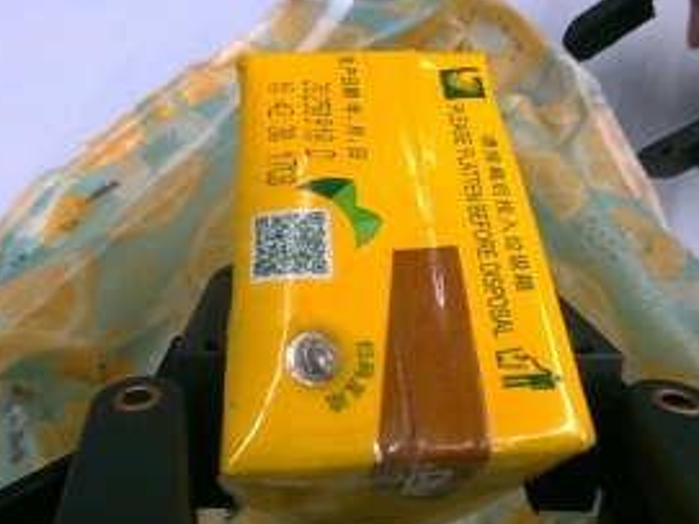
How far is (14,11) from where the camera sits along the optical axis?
0.295 m

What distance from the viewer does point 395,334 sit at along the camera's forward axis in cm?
7.0

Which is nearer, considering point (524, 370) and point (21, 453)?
point (524, 370)

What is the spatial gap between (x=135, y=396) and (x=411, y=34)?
16.7 centimetres

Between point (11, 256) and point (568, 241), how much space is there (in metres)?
0.201

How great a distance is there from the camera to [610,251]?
0.169 meters

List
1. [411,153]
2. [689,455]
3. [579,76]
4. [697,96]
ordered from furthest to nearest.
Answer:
1. [697,96]
2. [579,76]
3. [411,153]
4. [689,455]

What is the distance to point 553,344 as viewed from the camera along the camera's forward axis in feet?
0.235

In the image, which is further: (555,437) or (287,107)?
(287,107)

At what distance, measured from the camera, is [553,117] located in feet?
0.743

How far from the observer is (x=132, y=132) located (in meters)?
0.259

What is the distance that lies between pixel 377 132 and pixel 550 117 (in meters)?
0.165

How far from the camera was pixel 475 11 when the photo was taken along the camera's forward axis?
0.217 meters

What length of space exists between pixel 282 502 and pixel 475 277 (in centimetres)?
3.9

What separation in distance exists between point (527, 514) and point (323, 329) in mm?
166

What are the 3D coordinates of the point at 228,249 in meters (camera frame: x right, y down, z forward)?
(-0.037, -0.004, 0.169)

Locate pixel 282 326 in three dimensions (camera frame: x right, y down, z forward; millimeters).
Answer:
(-8, 8, 70)

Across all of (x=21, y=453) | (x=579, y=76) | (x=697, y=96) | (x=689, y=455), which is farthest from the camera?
(x=697, y=96)

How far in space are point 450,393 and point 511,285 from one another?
0.057ft

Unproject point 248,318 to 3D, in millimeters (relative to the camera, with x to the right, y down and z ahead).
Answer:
(-13, 7, 70)

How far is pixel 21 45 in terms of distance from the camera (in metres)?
0.284

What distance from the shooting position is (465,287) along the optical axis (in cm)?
7.4
